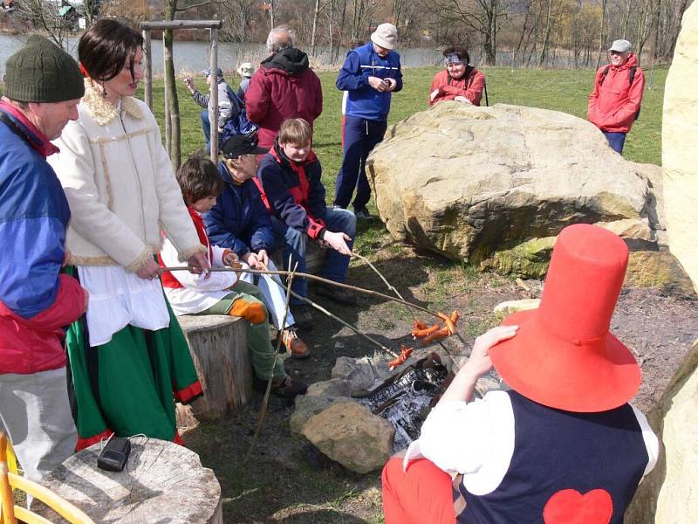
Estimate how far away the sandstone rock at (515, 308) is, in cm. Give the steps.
Edge pixels: (494, 315), (539, 299)
True size: about 32.0 cm
Size in pixels = sqrt((539 - 494)^2 + (315 - 299)^2) = 48 px
Focal length: about 650 px
Depth = focal length * true size / size in pixels = 650 * 32.0 / 48 = 433.3 cm
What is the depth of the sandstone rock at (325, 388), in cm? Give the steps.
Edge pixels: (307, 387), (350, 387)
True size: about 23.8 cm
Size in pixels = 350 - 307 = 43 px
Depth = focal length * true size / size in pixels = 650 * 23.8 / 43 = 359.8 cm
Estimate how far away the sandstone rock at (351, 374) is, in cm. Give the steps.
Edge pixels: (330, 375), (375, 375)
True size: about 27.2 cm
Size in pixels = 375 - 330 = 45 px
Depth = focal length * true size / size in pixels = 650 * 27.2 / 45 = 392.9 cm
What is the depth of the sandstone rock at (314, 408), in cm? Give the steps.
Edge pixels: (292, 432), (350, 396)
True size: about 35.4 cm
Size in pixels = sqrt((350 - 292)^2 + (432 - 396)^2) = 68 px
Depth = focal length * true size / size in pixels = 650 * 35.4 / 68 = 338.4 cm
